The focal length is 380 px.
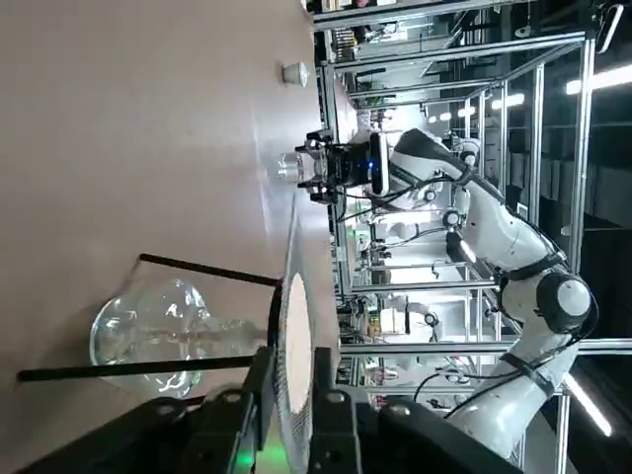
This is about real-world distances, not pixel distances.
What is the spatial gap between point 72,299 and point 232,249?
25.5cm

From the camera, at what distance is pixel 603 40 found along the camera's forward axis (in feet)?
3.973

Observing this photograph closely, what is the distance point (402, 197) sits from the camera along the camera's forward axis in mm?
805

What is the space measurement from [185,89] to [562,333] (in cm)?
79.0

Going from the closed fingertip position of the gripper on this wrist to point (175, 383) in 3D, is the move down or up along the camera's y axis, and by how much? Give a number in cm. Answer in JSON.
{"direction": "down", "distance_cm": 3.9}

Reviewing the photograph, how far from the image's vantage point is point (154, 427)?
3.78 inches

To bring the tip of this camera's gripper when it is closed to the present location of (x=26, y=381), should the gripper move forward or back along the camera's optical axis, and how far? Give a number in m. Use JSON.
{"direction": "forward", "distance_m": 0.036}

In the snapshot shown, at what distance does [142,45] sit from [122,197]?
0.429 ft

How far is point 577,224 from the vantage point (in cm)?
190.3

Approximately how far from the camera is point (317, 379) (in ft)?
0.396

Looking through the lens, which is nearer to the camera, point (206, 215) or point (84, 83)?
point (84, 83)

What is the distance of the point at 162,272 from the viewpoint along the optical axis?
319 mm

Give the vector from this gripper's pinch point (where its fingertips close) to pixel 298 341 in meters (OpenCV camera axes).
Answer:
(-0.004, 0.014, 0.096)

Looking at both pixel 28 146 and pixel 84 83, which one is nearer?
pixel 28 146

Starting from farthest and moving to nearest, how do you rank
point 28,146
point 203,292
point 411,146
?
point 411,146 > point 203,292 > point 28,146

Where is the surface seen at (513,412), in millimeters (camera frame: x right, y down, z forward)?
(375, 325, 726)

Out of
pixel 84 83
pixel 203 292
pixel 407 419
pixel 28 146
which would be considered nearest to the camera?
pixel 407 419

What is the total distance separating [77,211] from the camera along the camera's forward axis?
9.14 inches

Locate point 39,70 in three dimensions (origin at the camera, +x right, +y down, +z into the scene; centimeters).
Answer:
(-15.4, -9.5, 21.0)

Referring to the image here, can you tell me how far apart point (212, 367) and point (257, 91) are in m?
0.516

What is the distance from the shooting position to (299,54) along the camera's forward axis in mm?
997

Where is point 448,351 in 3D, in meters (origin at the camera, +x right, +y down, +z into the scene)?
(0.501, 0.415, 1.460)

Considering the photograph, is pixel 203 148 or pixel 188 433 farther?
pixel 203 148

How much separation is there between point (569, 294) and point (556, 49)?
179.0cm

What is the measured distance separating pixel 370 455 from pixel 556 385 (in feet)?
2.805

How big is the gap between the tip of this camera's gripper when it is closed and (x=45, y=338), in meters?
0.147

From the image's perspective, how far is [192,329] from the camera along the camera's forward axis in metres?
0.244
